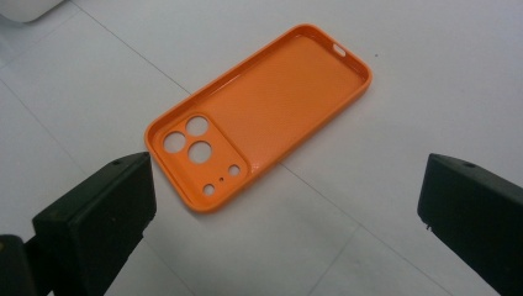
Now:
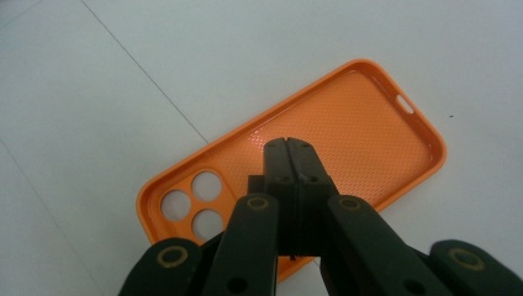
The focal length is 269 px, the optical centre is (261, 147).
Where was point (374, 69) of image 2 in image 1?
[312, 30]
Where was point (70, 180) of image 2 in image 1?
[92, 138]
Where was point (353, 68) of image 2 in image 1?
[297, 33]
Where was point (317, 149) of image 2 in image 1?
[274, 90]
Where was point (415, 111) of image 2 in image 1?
[346, 52]
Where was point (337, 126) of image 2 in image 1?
[290, 72]
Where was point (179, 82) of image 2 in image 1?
[170, 60]
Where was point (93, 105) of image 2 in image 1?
[106, 85]
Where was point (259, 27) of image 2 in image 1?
[226, 17]
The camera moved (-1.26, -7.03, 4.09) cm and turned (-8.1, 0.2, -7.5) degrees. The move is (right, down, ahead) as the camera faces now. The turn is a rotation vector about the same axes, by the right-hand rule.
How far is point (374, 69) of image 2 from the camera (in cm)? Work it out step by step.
Same point in image 1: (312, 30)
Lens distortion: small
With the camera's turn undone = (312, 30) rotated by (8.1, -0.2, 7.5) degrees = (333, -10)
Parallax in y = -10 - 69 = -79 px
Pixels from centre = -10 - 147 = -157 px
Depth = (focal length · move down - pixels from centre · move ahead) / parallax = (269 · (-7.03) - (-157) · 4.09) / (-79) = (-1891.07 - (-642.13)) / (-79) = -1248.94 / (-79) = 15.8 cm
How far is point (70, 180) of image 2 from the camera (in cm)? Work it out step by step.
Same point in image 1: (92, 138)
Lens distortion: small
With the camera's turn undone = (92, 138) rotated by (8.1, -0.2, 7.5) degrees = (92, 77)
Parallax in y = 77 - 180 = -103 px
Pixels from centre = 77 - 147 = -70 px
Depth = (focal length · move down - pixels from centre · move ahead) / parallax = (269 · (-7.03) - (-70) · 4.09) / (-103) = (-1891.07 - (-286.3)) / (-103) = -1604.77 / (-103) = 15.6 cm
